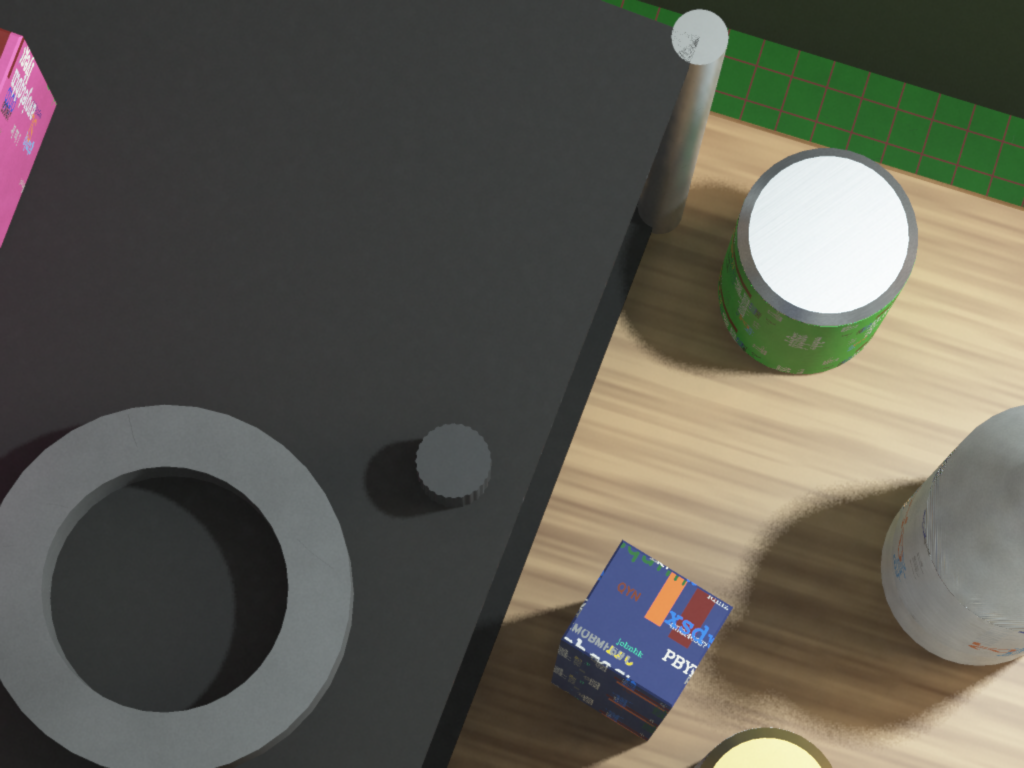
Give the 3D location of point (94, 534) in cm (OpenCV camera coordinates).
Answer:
(-13.1, 4.7, 118.3)

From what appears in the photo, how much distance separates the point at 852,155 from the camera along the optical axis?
1.372m

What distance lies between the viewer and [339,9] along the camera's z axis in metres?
1.210

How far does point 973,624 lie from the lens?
1339 millimetres

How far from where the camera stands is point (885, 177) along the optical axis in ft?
4.493

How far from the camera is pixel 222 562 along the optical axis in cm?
118.2

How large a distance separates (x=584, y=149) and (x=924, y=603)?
10.60 inches

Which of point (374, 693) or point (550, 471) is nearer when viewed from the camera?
point (374, 693)

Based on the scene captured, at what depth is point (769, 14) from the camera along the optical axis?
2.406 metres

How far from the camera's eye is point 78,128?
120.3 cm

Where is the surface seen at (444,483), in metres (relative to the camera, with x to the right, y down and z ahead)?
(-0.021, 0.031, 1.162)

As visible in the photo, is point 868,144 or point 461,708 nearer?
point 461,708

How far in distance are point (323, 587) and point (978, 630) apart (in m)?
0.296

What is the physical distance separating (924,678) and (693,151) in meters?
0.249

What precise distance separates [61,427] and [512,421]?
5.61 inches

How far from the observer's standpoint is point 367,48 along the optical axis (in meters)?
1.208
